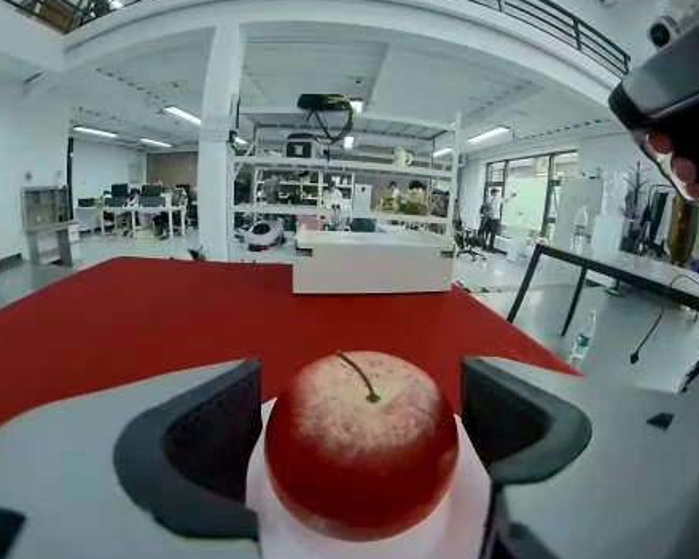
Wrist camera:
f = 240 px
- Determine whether the spot at 231,195 is positioned farther from the camera than the spot at 451,327.
- yes
- Is the spot at 339,344 or the spot at 306,316 the nearer one?
- the spot at 339,344
- Which one's further back, the spot at 281,32 or the spot at 333,289?
- the spot at 281,32
- need distance the spot at 339,344 to the spot at 231,195
Report lengths in centimetres. Roughly is fine. Spell it out.
- two hundred fifteen centimetres
- Depth reading at the spot at 212,204 in centimetres? Roughly is fine. Spell it out.
- one hundred eighty-three centimetres
- If I drew a straight line from the spot at 212,204 to the spot at 306,316, how long would it be in centimetres? Roughly is fine. Spell it out.
- two hundred centimetres
- Distance between the spot at 451,327 and the spot at 281,32 please
Report lengths in centimetres. Roughly is fine. Spell it out.
- two hundred sixty-two centimetres
